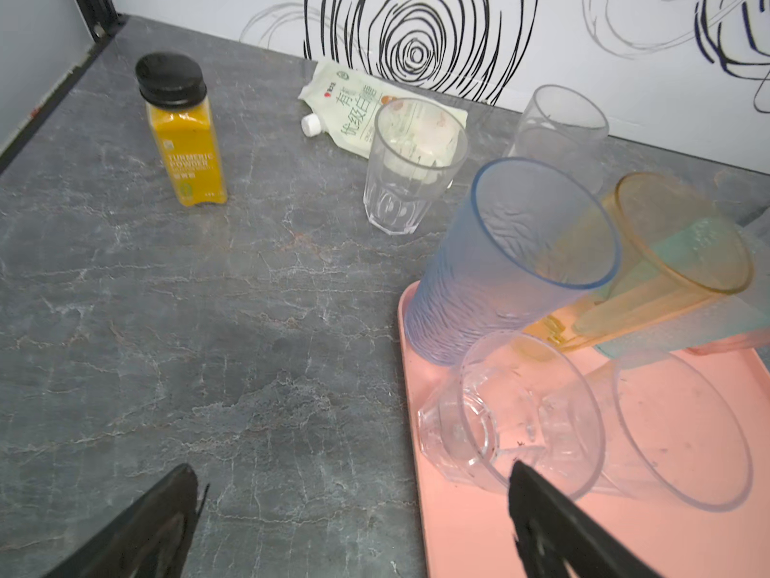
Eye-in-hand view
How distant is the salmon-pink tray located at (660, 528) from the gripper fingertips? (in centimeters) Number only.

30.3

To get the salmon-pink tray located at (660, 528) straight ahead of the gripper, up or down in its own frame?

down

